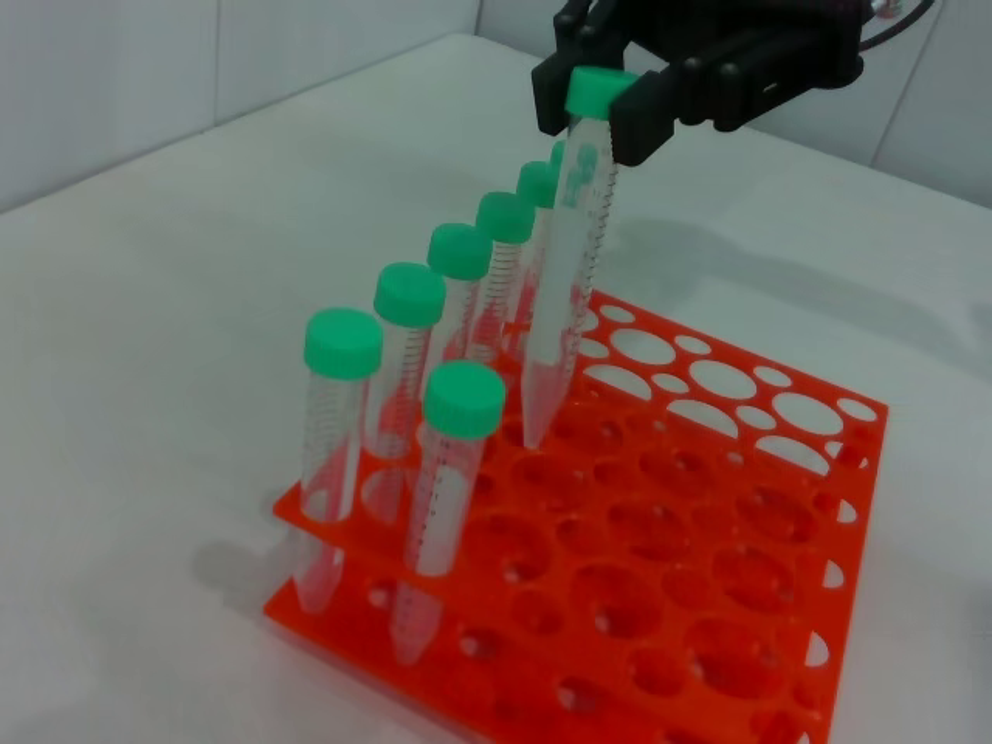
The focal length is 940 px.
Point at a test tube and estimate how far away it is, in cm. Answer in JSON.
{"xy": [566, 264], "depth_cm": 31.8}
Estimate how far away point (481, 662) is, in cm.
30.8
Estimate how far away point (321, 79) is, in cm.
71.5
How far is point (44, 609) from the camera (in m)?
0.300
